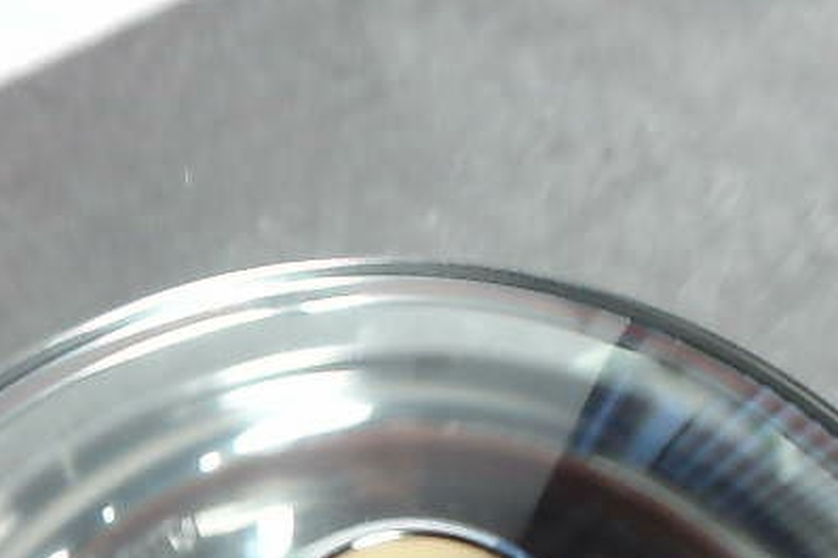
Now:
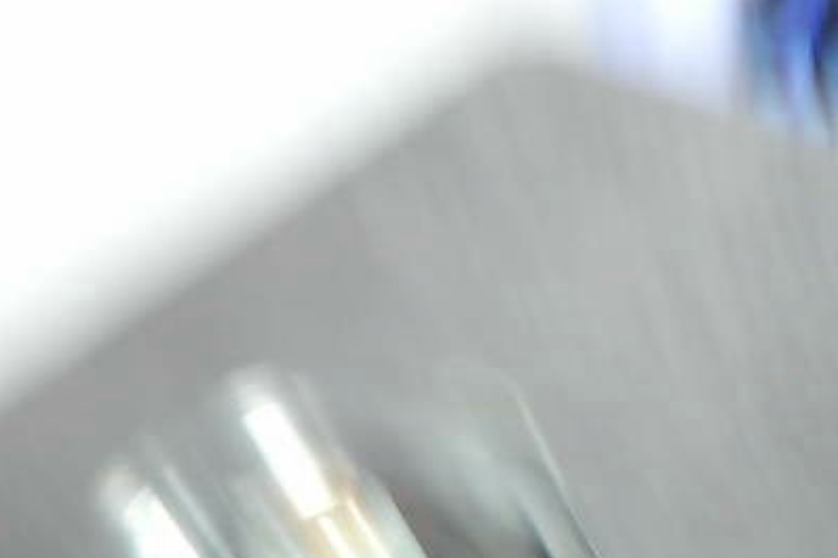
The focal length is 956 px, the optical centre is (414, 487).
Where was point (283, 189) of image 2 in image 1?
out of view
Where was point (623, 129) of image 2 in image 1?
out of view
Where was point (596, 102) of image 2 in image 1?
out of view
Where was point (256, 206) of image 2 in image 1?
out of view
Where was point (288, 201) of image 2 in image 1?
out of view
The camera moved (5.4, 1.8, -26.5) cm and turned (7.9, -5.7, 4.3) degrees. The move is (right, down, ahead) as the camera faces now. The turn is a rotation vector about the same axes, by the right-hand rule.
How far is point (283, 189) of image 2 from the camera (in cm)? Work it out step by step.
Match in image 1: out of view, so can't triangulate
Depth: about 95.6 cm
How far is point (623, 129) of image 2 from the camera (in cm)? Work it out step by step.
Match in image 1: out of view, so can't triangulate
Depth: about 97.3 cm
